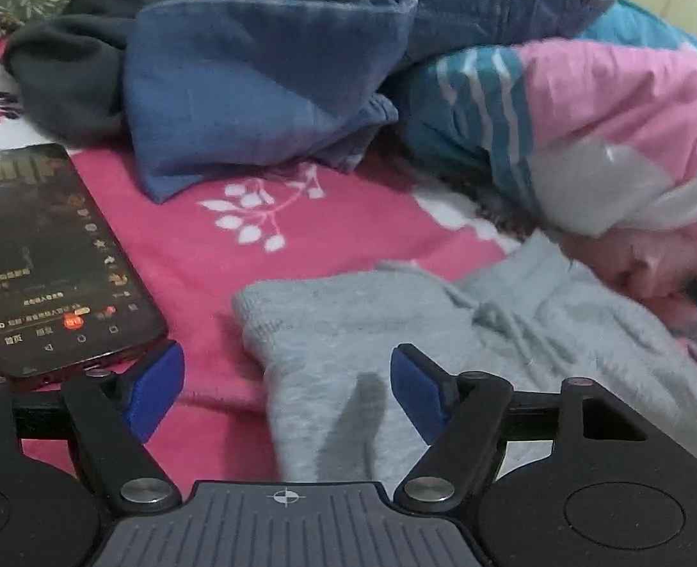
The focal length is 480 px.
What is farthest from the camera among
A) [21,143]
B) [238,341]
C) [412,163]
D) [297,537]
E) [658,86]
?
[412,163]

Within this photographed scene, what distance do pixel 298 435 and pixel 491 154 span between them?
0.355 m

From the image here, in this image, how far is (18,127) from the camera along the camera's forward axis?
24.3 centimetres

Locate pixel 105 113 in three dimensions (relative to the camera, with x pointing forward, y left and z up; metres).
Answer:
(0.263, 0.153, 0.107)

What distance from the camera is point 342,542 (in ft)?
0.183

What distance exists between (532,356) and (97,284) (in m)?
0.227

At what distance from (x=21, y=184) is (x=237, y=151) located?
0.135 metres

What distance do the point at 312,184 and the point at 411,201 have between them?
0.100 m

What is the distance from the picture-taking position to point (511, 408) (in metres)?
0.091

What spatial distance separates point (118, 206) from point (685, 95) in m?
0.462

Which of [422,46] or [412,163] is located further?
[412,163]

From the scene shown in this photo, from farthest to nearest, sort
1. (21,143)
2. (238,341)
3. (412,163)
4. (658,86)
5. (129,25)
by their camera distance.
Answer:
(412,163) > (658,86) > (129,25) > (21,143) > (238,341)

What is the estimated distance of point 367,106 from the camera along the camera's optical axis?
0.373 metres

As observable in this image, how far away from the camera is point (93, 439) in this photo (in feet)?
0.224

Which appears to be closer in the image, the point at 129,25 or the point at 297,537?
the point at 297,537

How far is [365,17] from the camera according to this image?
263mm

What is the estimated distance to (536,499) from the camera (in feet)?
0.203

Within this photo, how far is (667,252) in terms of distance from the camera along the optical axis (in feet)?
1.292

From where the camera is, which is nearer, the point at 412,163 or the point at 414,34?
the point at 414,34

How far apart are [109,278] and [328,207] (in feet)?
0.600

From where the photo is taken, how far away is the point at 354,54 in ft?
0.919

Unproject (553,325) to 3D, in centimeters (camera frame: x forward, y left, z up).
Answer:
(29.6, -13.6, -3.0)

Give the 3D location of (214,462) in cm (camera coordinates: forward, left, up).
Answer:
(14.9, 4.3, -6.1)
